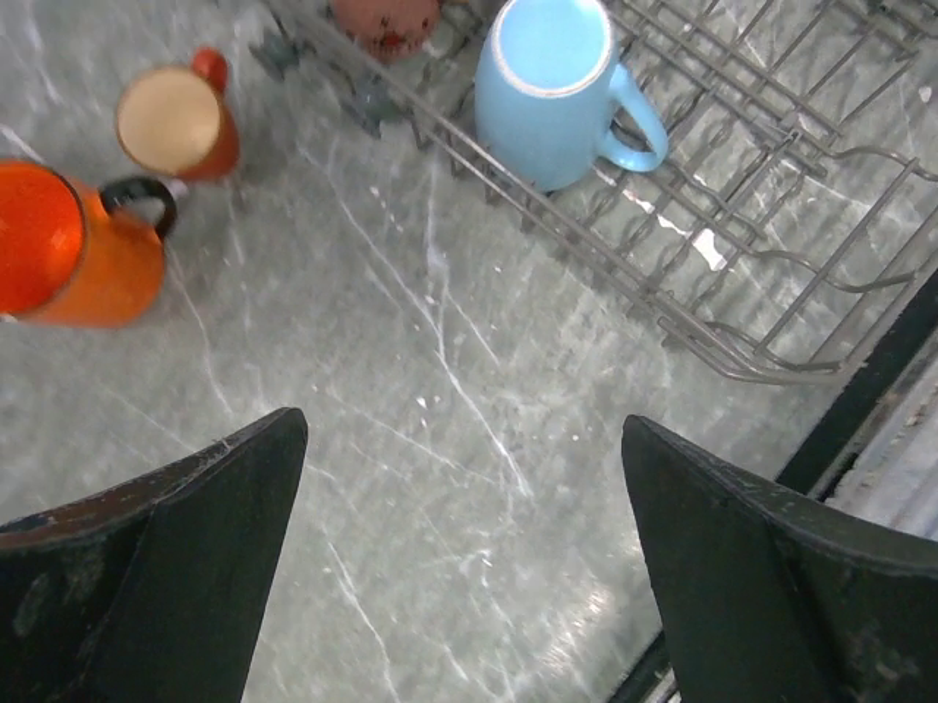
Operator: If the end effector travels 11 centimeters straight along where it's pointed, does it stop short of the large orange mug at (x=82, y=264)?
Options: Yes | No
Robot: Yes
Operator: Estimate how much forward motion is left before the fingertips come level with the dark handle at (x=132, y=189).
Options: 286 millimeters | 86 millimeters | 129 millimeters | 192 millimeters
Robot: 192 millimeters
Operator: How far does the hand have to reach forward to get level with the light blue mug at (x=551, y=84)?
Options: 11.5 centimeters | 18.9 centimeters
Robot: 18.9 centimeters
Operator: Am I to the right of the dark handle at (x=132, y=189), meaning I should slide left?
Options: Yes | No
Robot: Yes
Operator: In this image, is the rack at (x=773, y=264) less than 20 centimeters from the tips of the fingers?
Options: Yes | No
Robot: No
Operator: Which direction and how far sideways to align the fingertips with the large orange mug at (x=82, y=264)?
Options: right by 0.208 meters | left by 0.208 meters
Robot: left by 0.208 meters
